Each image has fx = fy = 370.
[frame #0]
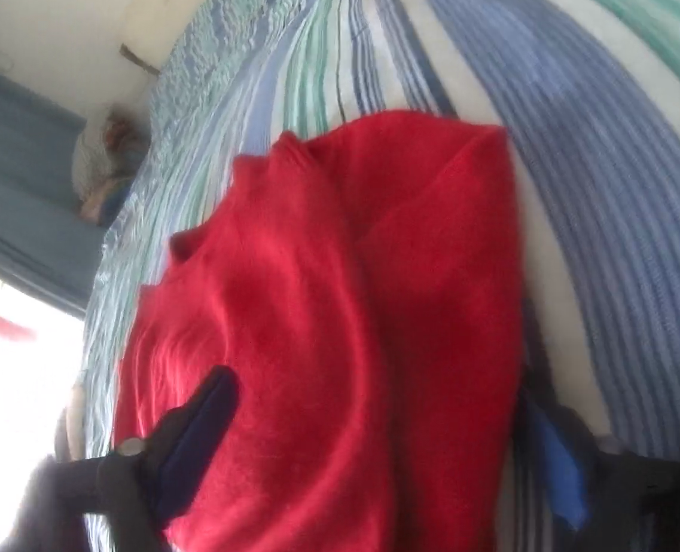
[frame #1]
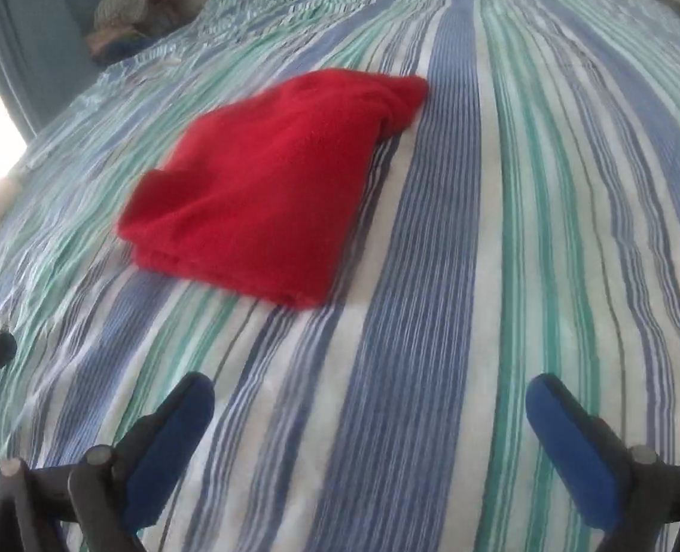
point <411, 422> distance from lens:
15.0 centimeters
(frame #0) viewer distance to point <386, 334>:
11.7 centimeters
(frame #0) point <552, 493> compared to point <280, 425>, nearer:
Point <552, 493>
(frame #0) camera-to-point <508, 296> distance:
9.3 centimeters
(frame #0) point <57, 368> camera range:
182.6 centimeters
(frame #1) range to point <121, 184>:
36.5 centimeters
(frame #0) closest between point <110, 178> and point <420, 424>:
Point <420, 424>
